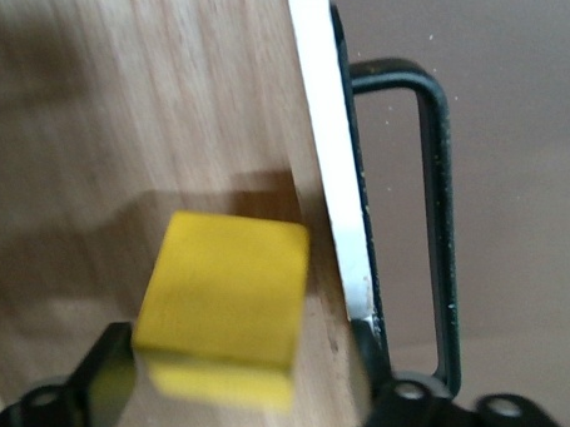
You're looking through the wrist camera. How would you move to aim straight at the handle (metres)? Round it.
right by 0.05 m, up by 0.09 m
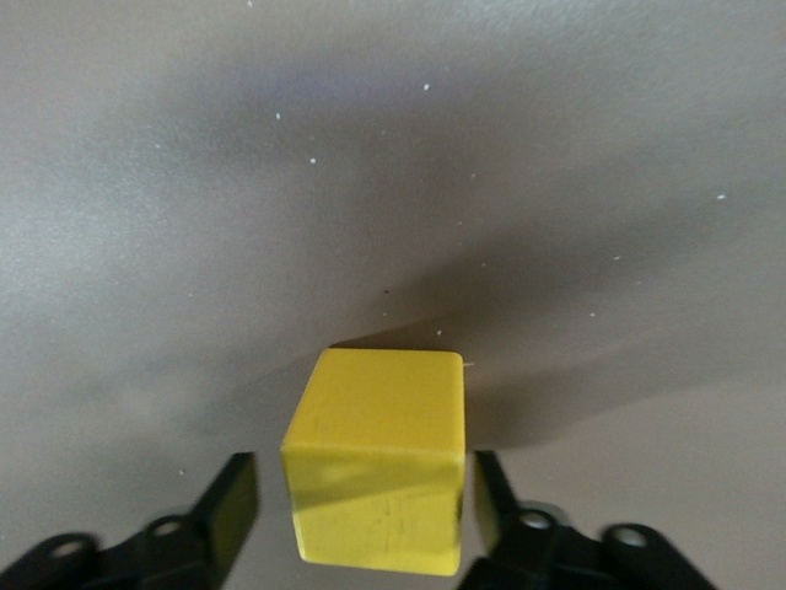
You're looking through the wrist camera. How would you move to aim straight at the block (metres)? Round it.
right by 0.00 m, up by 0.02 m
